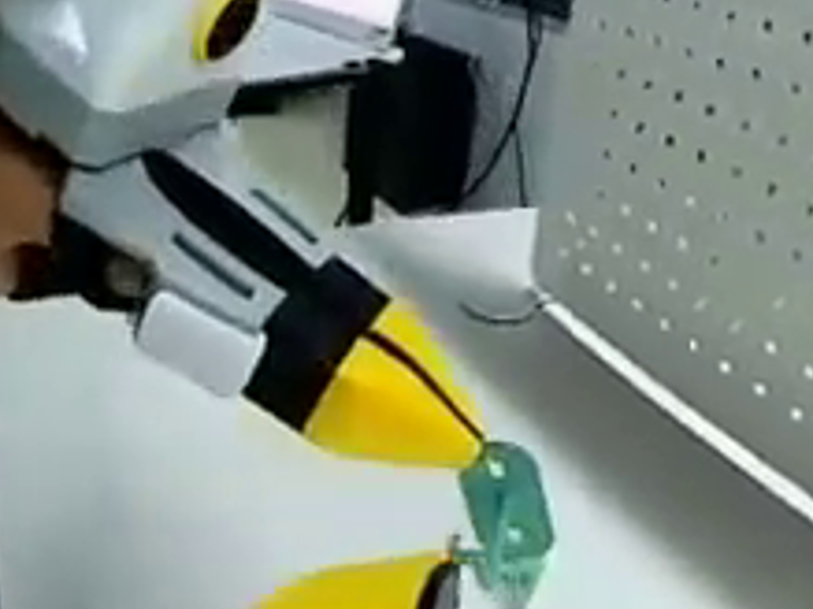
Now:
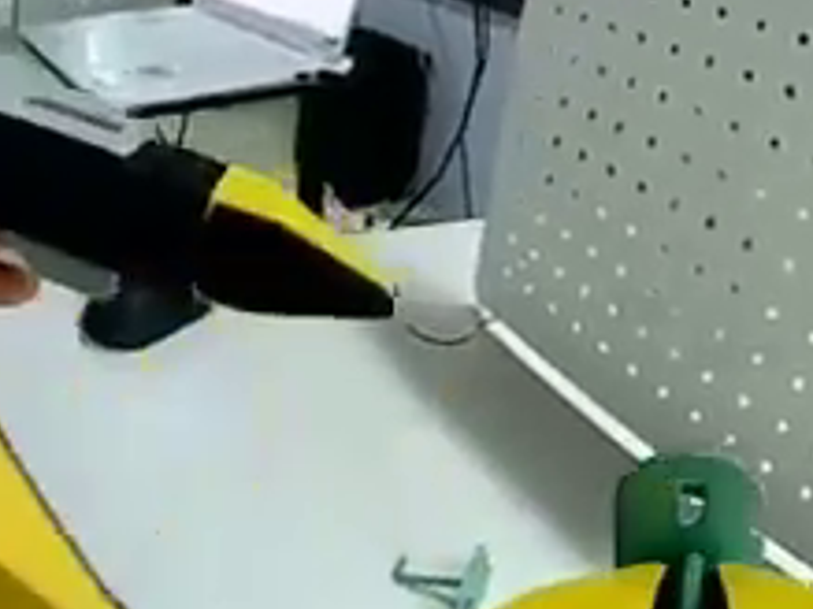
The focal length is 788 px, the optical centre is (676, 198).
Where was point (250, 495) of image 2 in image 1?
[299, 474]
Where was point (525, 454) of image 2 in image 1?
[583, 434]
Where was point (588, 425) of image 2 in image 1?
[646, 401]
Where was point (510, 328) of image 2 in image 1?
[567, 308]
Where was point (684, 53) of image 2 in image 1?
[741, 20]
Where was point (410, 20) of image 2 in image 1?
[458, 26]
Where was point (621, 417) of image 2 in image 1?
[681, 393]
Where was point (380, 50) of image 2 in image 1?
[429, 54]
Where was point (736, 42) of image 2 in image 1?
[794, 5]
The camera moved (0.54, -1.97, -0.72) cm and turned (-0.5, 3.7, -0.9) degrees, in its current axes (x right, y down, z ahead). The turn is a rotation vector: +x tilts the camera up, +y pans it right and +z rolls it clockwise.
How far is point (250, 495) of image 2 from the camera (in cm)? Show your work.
Match in image 1: (299, 474)
Lens distortion: too large to triangulate
Depth by eye: about 32.7 cm
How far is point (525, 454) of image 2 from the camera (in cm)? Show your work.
Match in image 1: (583, 434)
Lens distortion: too large to triangulate
Depth by eye: about 42.5 cm
